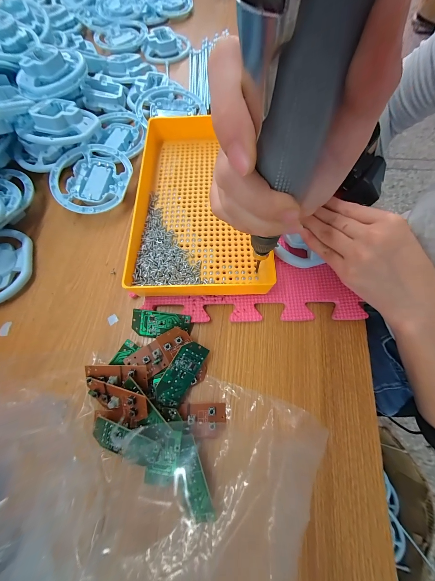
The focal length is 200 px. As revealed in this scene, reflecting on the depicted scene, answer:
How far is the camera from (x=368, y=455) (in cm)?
18.1

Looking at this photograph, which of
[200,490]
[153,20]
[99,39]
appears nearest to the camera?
[200,490]

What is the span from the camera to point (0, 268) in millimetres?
241

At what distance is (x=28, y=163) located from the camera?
286 mm

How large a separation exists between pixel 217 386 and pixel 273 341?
0.245 ft

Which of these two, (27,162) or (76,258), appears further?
(27,162)

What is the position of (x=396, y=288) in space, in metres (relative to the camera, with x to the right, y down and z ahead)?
(0.154, -0.002, 0.174)

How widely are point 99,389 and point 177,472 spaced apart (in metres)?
0.10

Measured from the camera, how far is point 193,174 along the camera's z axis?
27.2cm

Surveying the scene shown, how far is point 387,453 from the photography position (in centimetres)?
58.0

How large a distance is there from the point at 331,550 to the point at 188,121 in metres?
0.47

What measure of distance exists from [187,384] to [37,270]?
23.6 cm

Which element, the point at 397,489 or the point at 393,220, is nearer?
the point at 393,220

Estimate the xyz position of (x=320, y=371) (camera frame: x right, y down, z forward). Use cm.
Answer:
(10.5, 8.2, 20.5)

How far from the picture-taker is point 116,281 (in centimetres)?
24.4

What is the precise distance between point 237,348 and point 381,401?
0.24 m

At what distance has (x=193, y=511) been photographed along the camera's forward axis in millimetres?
163

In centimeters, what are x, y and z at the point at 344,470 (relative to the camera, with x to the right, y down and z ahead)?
(11.1, 15.8, 17.7)

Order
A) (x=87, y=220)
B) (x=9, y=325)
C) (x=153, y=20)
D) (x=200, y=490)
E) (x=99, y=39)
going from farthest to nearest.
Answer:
(x=153, y=20)
(x=99, y=39)
(x=87, y=220)
(x=9, y=325)
(x=200, y=490)

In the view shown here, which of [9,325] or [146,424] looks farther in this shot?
[9,325]

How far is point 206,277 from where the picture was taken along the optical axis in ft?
0.73

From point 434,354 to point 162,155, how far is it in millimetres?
376

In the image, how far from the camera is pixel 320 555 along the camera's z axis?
15.8 cm
